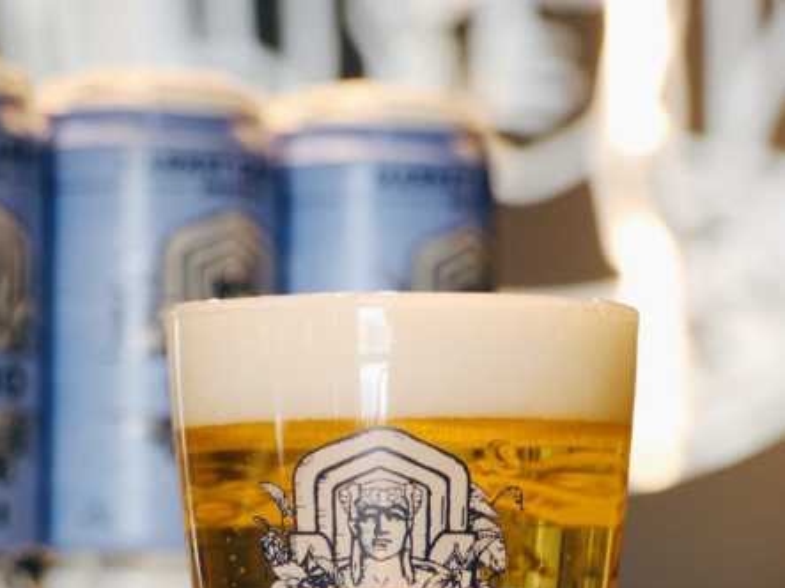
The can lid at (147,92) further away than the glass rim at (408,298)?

Yes.

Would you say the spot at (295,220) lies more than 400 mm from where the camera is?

Yes.

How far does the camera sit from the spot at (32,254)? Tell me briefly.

The distance between the lens and the spot at (32,254) is 83.2 cm.

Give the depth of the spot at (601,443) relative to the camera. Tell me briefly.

The distance from the camera to the spot at (601,443) is 65.8 cm.

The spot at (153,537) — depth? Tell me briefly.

From the viewpoint of this photo, the spot at (153,537) is 82.8 cm away.

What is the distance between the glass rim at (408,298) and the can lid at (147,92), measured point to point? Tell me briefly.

Going straight from the glass rim at (408,298) to the can lid at (147,92) covers 20.9 cm.

